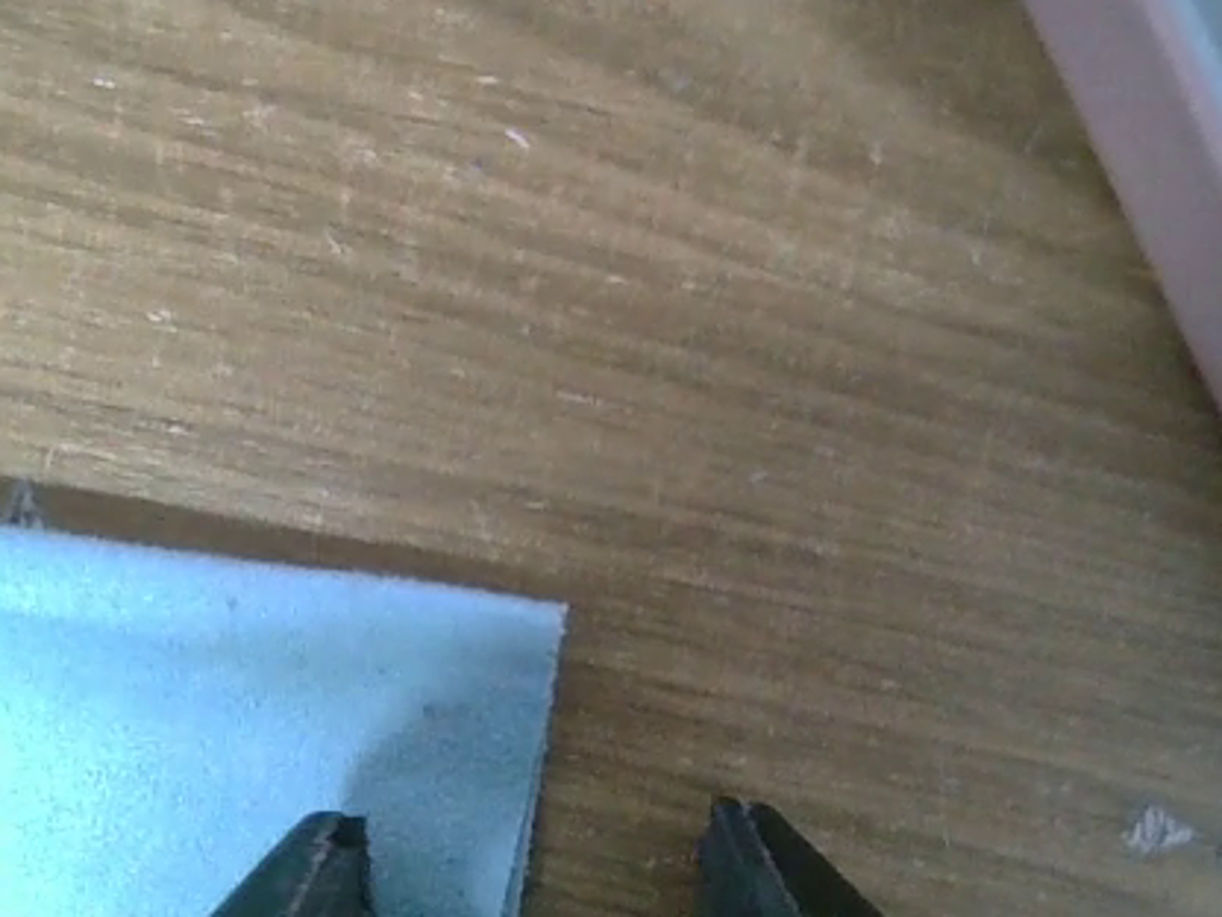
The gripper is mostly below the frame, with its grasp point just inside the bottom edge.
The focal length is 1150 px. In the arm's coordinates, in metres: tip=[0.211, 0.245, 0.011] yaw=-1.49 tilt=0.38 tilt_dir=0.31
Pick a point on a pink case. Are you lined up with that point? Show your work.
Pink case: pixel (1176, 213)
Where the gripper would land: (541, 867)
Error right in the picture ≈ 0.046 m
Error up in the picture ≈ 0.052 m
Picture right, in the arm's axes = (cos(yaw), sin(yaw)) = (cos(-1.49), sin(-1.49)) = (0.081, -0.997)
Picture up, in the arm's axes = (-sin(yaw), cos(yaw)) = (0.997, 0.081)
Move = error right × picture right + error up × picture up = 0.046 × (0.081, -0.997) + 0.052 × (0.997, 0.081) = (0.056, -0.042) m
Target = tip + move = (0.211, 0.245) + (0.056, -0.042) = (0.267, 0.203) m
Distance to move = √(0.056² + (-0.042)²) = 0.070 m
Lined up (within 0.02 m)? 0.070 ≥ 0.02, so no
